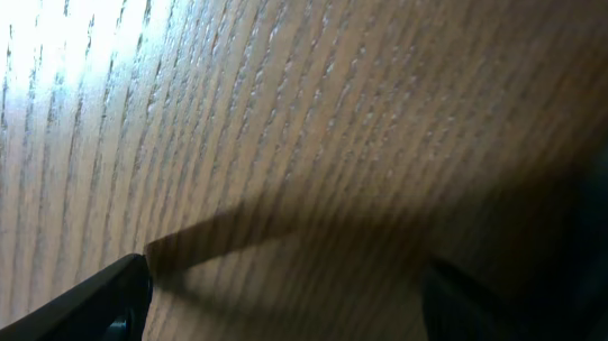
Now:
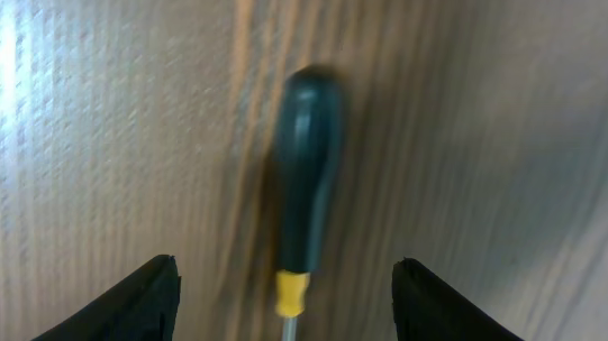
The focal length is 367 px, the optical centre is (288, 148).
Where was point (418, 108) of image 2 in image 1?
out of view
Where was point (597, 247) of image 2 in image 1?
out of view
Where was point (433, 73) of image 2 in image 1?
out of view
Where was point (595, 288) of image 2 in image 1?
out of view
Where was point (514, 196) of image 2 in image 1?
out of view
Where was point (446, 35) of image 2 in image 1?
out of view
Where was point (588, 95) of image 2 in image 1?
out of view
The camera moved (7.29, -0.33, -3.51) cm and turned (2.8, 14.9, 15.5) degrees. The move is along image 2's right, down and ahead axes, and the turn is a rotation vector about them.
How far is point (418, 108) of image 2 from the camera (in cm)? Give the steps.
In image 1: out of view, so can't triangulate
Depth by eye ≈ 16.0 cm
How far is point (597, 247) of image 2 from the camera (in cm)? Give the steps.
In image 1: out of view, so can't triangulate
Depth by eye ≈ 22.8 cm
